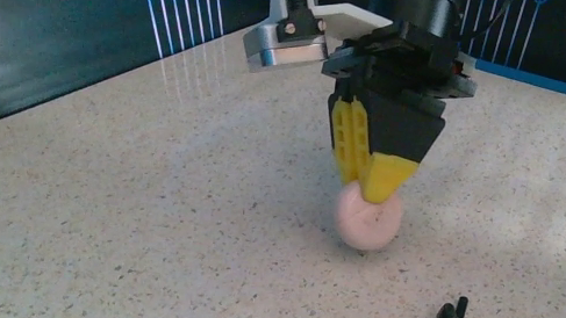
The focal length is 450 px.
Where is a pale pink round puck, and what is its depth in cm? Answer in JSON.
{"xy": [367, 225], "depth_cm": 30.5}
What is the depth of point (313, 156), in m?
0.421
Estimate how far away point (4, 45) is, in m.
0.419
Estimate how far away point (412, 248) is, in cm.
33.4
